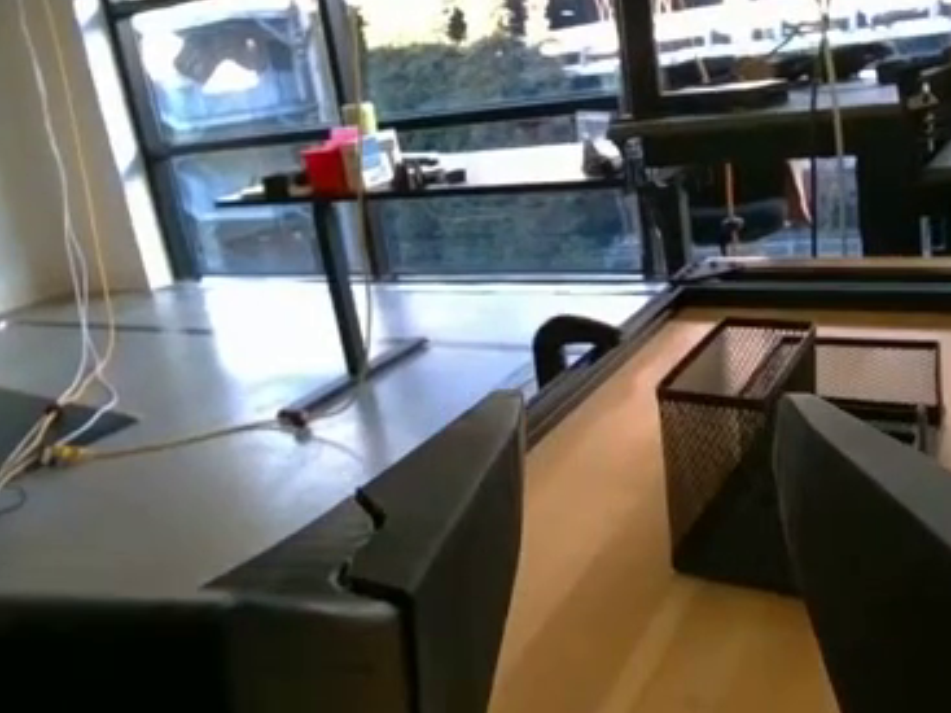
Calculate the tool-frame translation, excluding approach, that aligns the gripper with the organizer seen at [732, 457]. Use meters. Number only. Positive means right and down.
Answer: +0.062, +0.159
